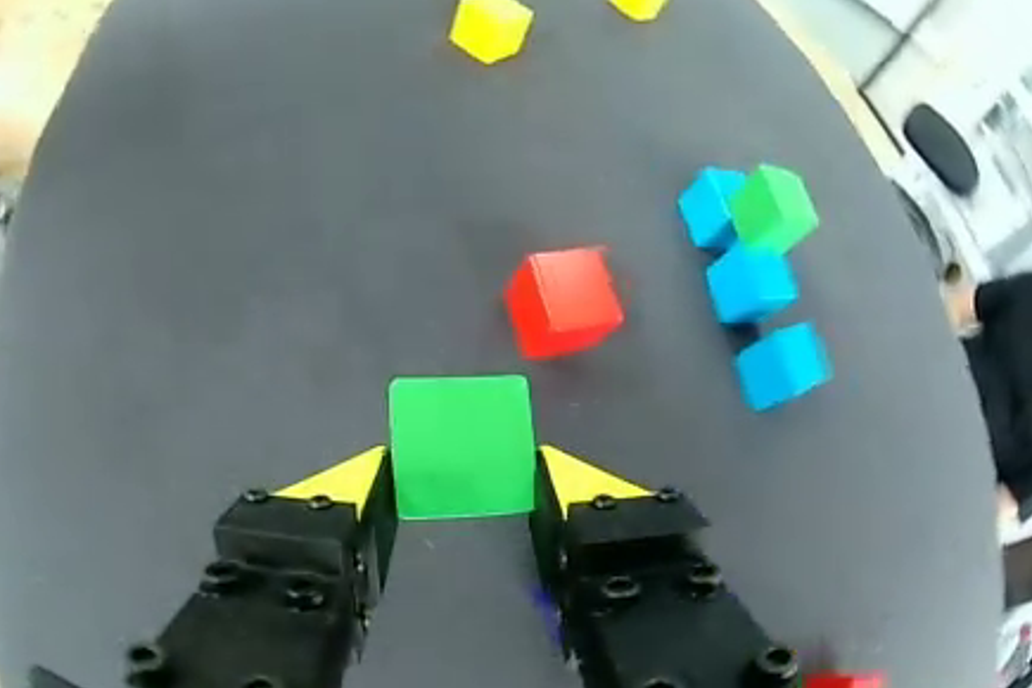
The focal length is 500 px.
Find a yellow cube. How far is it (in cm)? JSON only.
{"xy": [494, 22], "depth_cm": 24.9}
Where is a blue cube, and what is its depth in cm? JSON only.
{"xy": [784, 366], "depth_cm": 18.6}
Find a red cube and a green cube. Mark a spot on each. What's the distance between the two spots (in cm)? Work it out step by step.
Red cube: at (563, 300), depth ≈ 16.7 cm
Green cube: at (461, 430), depth ≈ 9.3 cm
Offset in the image plane ≈ 3.8 cm
Depth offset = 16.7 − 9.3 = 7.4 cm
Distance = √(offset in the image plane² + depth offset²) = √(3.8² + 7.4²) = 8.3 cm
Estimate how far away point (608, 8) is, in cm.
34.9
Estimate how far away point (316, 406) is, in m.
0.157
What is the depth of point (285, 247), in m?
0.181
